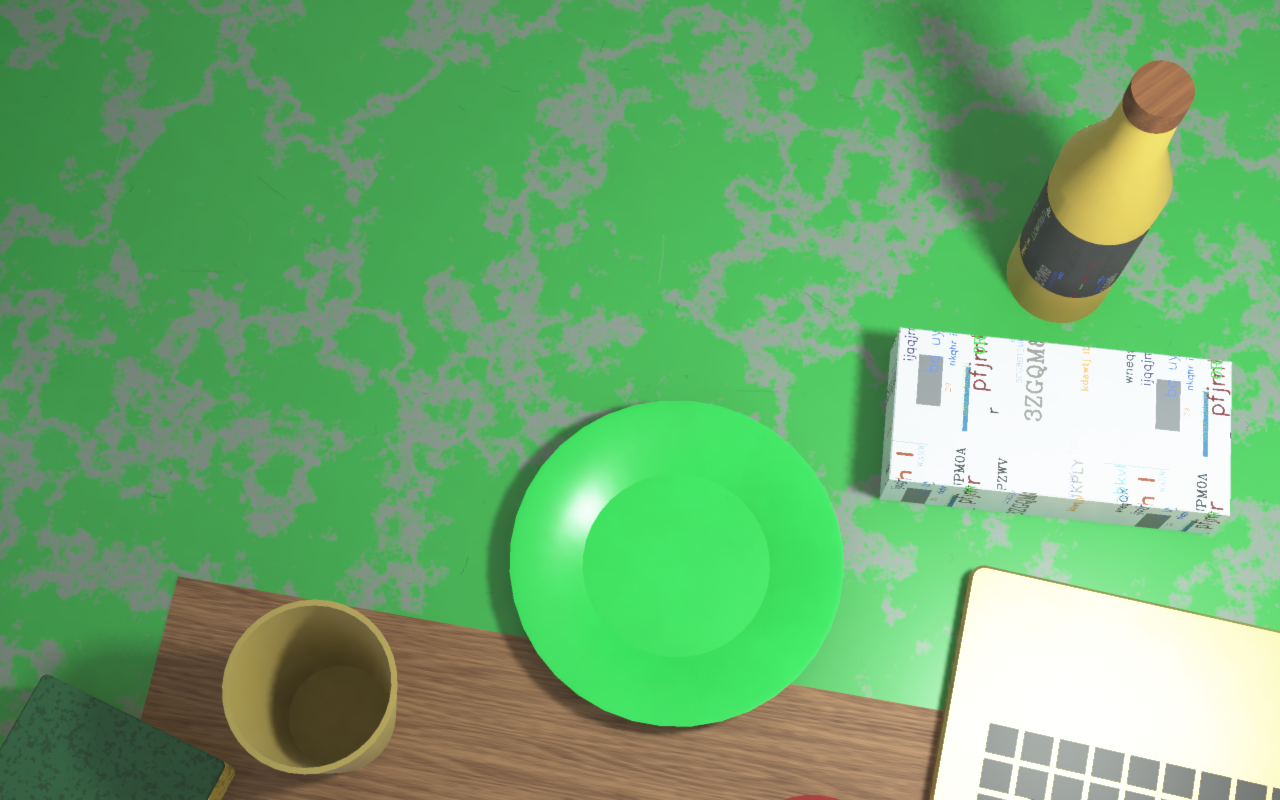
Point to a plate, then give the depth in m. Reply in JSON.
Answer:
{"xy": [676, 563], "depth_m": 1.035}

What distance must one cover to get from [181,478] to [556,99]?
0.317 metres

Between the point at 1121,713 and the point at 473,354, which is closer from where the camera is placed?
the point at 1121,713

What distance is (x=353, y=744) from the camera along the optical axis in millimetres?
1003

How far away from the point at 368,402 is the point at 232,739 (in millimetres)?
202

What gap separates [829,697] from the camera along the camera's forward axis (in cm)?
101.6

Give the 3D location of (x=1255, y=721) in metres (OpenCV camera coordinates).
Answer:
(0.330, 0.172, 1.000)

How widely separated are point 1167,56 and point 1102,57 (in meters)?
0.040

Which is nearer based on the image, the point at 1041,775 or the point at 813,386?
the point at 1041,775

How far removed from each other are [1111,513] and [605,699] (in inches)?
11.65

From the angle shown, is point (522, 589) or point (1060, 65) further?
point (1060, 65)

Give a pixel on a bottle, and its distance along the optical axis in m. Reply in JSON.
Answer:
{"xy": [1100, 199], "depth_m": 0.943}

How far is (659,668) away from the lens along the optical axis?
3.324 feet

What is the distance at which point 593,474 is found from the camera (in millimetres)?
1044

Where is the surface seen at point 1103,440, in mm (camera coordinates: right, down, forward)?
(253, 22, 1019)

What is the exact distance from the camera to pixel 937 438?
1.019 m

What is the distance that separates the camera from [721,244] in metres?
1.101

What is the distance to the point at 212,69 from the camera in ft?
3.728

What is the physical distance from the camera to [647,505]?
1.045m
